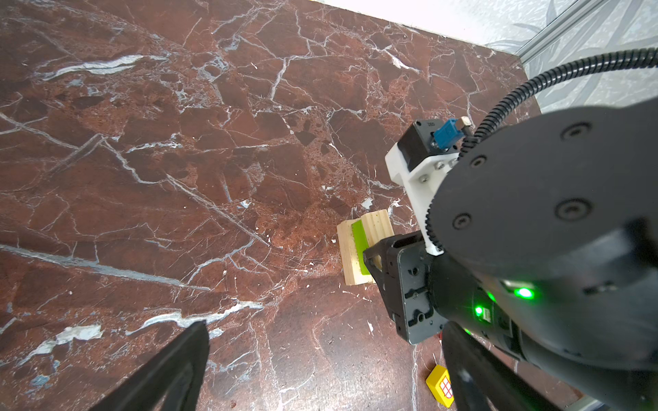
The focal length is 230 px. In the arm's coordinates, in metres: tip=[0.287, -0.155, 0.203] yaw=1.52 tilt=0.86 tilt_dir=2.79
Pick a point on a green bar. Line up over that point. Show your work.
Green bar: pixel (357, 227)
Spot straight below the gripper: (270, 308)
Offset right in the image ≈ 0.094 m
Offset up in the image ≈ 0.087 m
Image right, in the arm's axes = (cos(yaw), sin(yaw)) = (cos(1.52), sin(1.52)) = (0.051, 0.999)
Image up, in the arm's axes = (-sin(yaw), cos(yaw)) = (-0.999, 0.051)
Move = offset right * image right + offset up * image up = 0.094 * (0.051, 0.999) + 0.087 * (-0.999, 0.051) = (-0.082, 0.098) m
Goal = tip + move = (0.287, -0.155) + (-0.082, 0.098) = (0.205, -0.057) m
Length of the move = sqrt((-0.082)^2 + 0.098^2) = 0.128 m
Already lined up (within 0.02 m)? 0.128 >= 0.02, so no
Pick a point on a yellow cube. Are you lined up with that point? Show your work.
Yellow cube: pixel (437, 381)
Spot straight below the gripper: (270, 308)
Offset right in the image ≈ 0.215 m
Offset up in the image ≈ -0.085 m
Image right, in the arm's axes = (cos(yaw), sin(yaw)) = (cos(1.52), sin(1.52)) = (0.051, 0.999)
Image up, in the arm's axes = (-sin(yaw), cos(yaw)) = (-0.999, 0.051)
Move = offset right * image right + offset up * image up = 0.215 * (0.051, 0.999) + (-0.085) * (-0.999, 0.051) = (0.096, 0.210) m
Goal = tip + move = (0.287, -0.155) + (0.096, 0.210) = (0.383, 0.055) m
Length of the move = sqrt(0.096^2 + 0.210^2) = 0.231 m
Lined up (within 0.02 m)? 0.231 >= 0.02, so no
